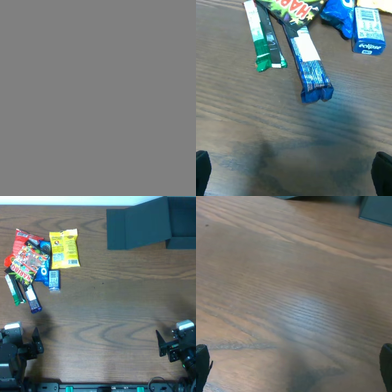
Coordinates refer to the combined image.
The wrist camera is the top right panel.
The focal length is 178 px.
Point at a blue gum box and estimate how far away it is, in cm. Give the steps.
Pixel: (368, 31)
Edge pixels: (353, 29), (383, 32)
Span in the image = √((383 - 353)² + (32 - 29)²) = 30 px
Actual span ≈ 4.1 cm
Distance = focal length · actual span / span in the image = 178 · 4.1 / 30 = 24.3 cm
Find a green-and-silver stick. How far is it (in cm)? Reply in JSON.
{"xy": [259, 40], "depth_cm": 22.4}
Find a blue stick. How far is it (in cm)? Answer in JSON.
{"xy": [308, 64], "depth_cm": 20.6}
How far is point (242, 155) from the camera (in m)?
0.173
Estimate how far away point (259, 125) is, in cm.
18.9
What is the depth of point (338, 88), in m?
0.217
